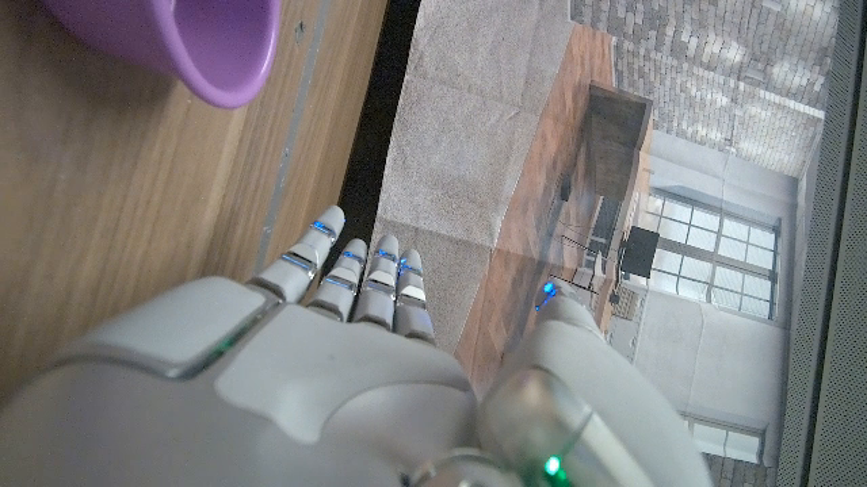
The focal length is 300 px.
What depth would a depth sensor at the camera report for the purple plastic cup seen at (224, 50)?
11.7 cm
